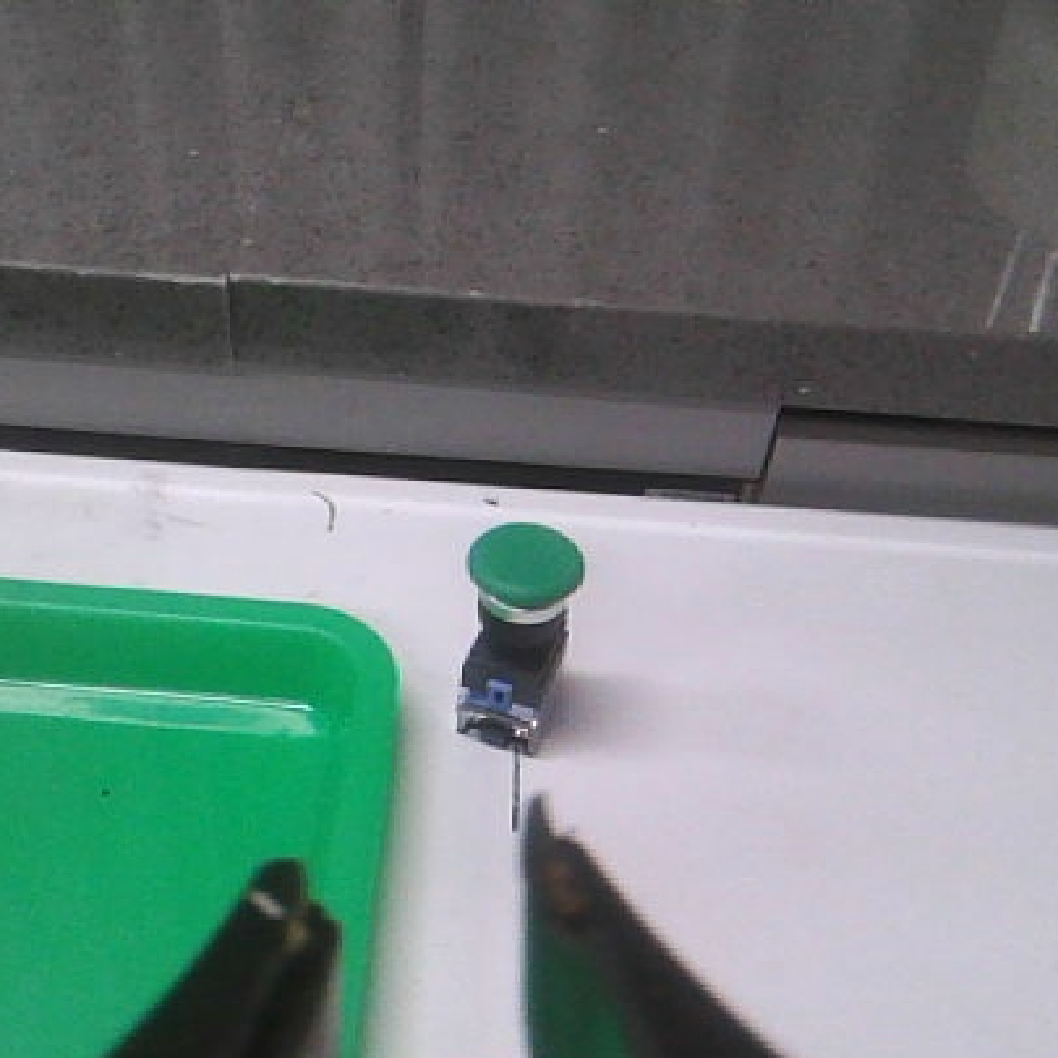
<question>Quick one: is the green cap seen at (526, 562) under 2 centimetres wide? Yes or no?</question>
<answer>No.</answer>
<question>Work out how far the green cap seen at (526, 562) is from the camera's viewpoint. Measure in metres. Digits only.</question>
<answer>0.411</answer>
